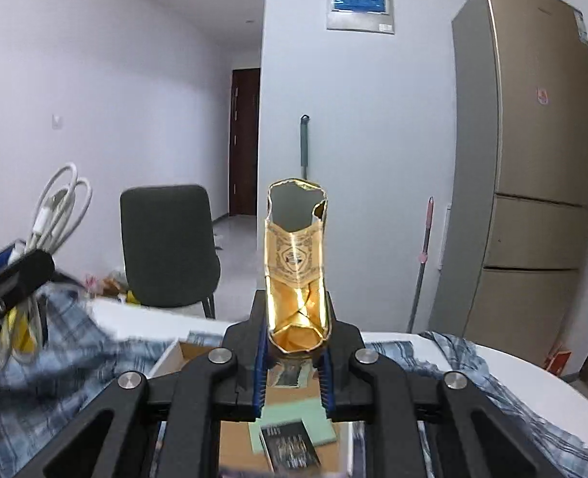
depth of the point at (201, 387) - 6.6 centimeters
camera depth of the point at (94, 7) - 121.3 centimeters
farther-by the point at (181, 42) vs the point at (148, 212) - 142.9 centimeters
